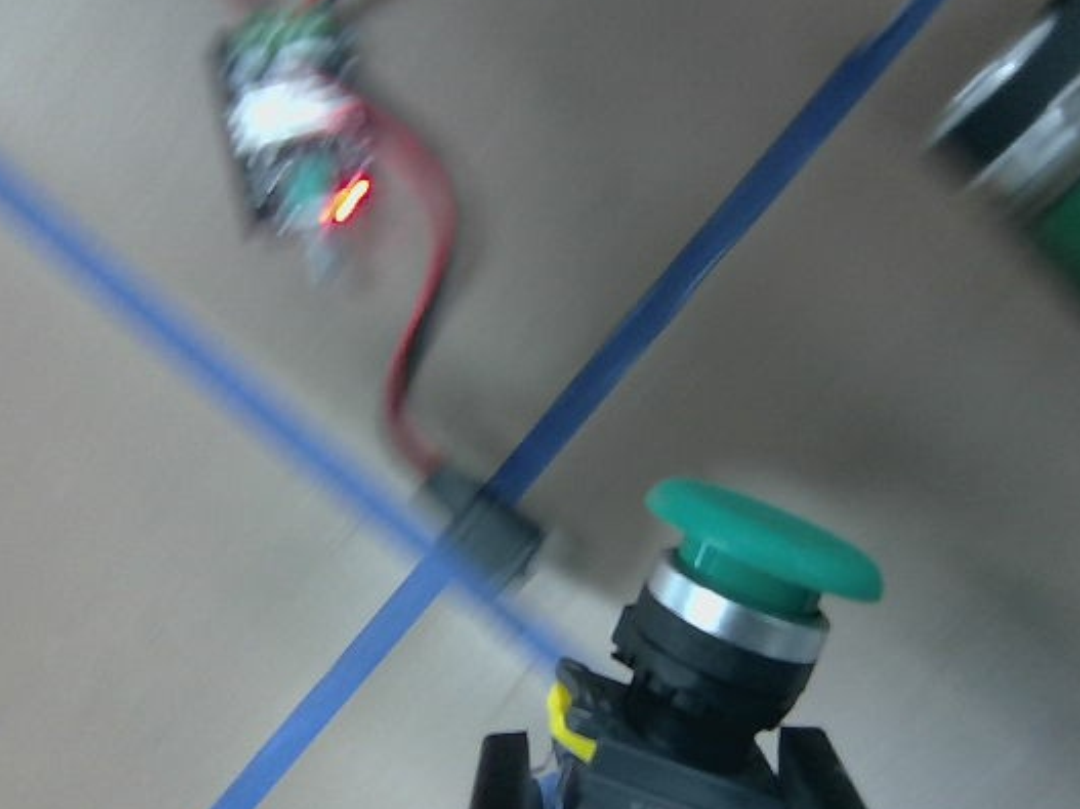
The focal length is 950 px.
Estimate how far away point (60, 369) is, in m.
0.272
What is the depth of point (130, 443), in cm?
27.4
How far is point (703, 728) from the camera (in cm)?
14.8
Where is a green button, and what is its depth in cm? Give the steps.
Position in the image: (746, 549)
Opposite edges: (650, 509), (867, 602)
Span in pixels = √((867 − 650)² + (602 − 509)²) = 236 px
Physical span ≈ 3.9 cm
Depth = focal length × physical span / span in pixels = 950 × 3.9 / 236 = 15.7 cm
